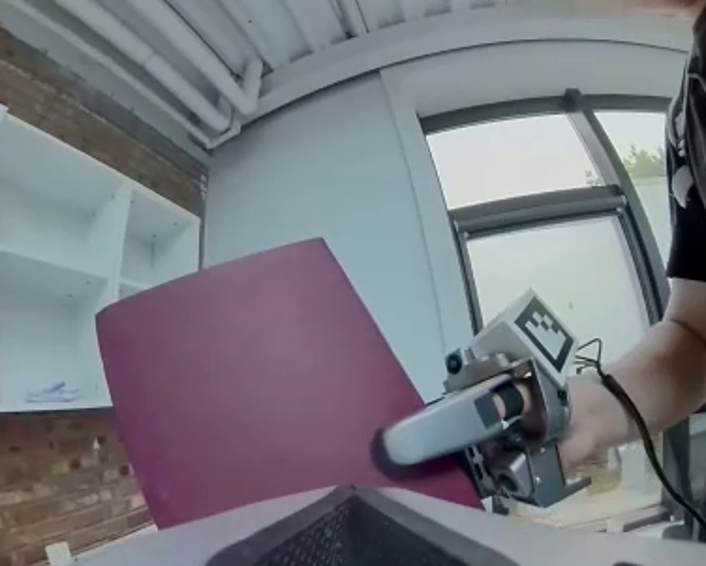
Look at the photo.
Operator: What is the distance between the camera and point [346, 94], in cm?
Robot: 139.1 cm
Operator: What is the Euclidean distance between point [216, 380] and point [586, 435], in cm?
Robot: 27.1 cm
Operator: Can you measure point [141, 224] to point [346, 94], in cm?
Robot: 113.6 cm
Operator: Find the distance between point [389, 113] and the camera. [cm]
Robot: 126.4 cm
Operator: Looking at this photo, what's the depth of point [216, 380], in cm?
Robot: 14.5 cm
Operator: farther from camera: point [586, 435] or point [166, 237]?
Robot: point [166, 237]
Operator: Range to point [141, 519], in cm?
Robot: 62.5 cm
